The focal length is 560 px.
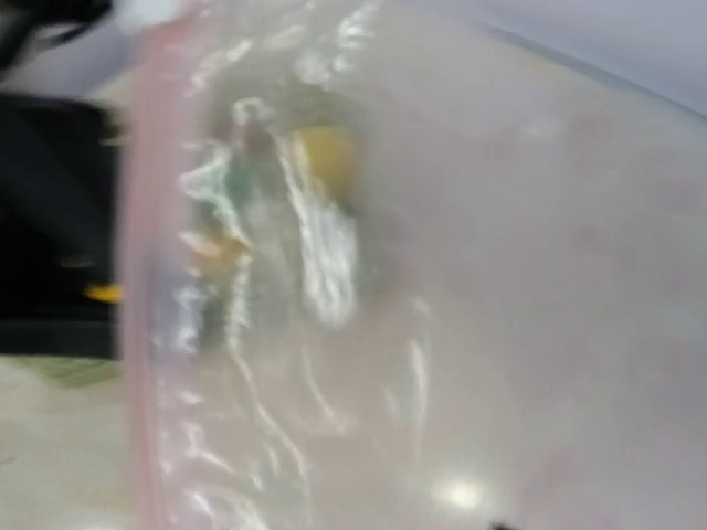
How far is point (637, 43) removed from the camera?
1.416 ft

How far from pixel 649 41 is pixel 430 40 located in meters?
0.21

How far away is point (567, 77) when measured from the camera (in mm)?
547

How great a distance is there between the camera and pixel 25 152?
0.13 m

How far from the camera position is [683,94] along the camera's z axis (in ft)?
1.40

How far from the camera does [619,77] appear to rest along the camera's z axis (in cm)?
47.7

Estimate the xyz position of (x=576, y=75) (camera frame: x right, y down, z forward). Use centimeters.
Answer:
(23.4, -19.5, 53.8)

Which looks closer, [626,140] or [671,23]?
[671,23]

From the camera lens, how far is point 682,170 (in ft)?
1.65

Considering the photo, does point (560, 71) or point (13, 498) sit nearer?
point (13, 498)

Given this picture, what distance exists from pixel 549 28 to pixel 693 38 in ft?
0.49

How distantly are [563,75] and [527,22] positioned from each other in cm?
6.7

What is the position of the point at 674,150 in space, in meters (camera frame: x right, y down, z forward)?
(0.330, -0.116, 0.517)

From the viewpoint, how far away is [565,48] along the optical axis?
0.51 meters

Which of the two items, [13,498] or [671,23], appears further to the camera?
[671,23]

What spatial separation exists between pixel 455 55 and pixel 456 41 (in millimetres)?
27

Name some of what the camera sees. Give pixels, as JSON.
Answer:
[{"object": "zipper", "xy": [144, 287]}]

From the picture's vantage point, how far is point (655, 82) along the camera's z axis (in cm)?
44.2
